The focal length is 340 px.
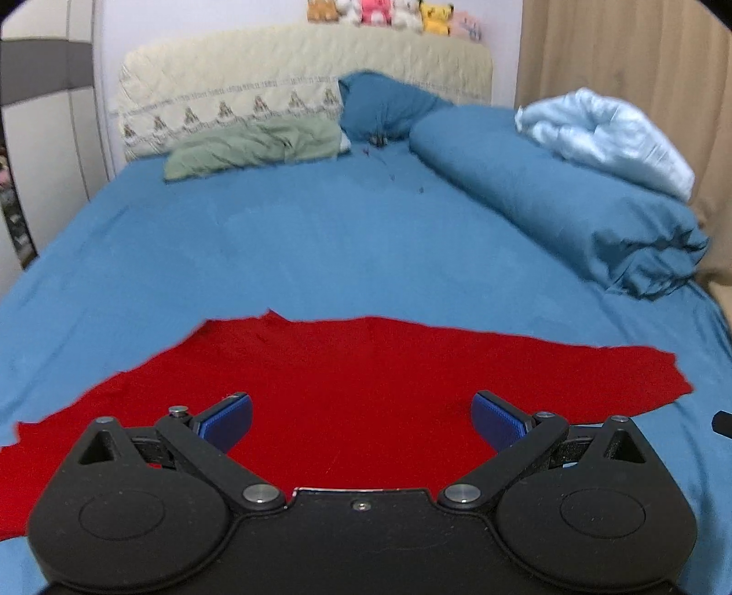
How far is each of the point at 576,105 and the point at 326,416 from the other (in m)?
0.850

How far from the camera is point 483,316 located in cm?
48.7

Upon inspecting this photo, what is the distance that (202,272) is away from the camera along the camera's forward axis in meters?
0.545

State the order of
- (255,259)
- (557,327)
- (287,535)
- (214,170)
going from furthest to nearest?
(214,170) > (255,259) > (557,327) > (287,535)

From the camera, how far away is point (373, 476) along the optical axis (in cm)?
29.3

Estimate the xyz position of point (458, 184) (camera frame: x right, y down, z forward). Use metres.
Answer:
(0.258, -0.353, 0.840)

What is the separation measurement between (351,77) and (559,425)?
4.902ft

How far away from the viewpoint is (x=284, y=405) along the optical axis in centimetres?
35.3

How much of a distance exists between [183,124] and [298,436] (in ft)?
4.658

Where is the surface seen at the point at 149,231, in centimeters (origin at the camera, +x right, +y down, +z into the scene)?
(-50.5, -19.4, 65.6)

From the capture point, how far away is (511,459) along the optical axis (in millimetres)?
70

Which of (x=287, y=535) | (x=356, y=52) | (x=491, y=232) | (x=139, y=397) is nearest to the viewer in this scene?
(x=287, y=535)

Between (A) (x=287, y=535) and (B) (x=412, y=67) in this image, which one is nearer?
(A) (x=287, y=535)

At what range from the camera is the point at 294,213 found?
28.68 inches

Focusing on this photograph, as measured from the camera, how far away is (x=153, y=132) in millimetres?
1097

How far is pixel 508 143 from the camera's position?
711mm

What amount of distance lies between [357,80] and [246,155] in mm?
615

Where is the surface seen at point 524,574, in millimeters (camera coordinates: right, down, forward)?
(26, 42, 37)

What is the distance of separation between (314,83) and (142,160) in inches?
31.68

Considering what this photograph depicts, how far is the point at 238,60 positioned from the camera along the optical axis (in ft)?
3.389

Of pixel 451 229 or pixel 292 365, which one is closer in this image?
pixel 292 365

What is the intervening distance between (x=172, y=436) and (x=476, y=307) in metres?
0.483

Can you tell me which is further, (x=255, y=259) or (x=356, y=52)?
(x=356, y=52)
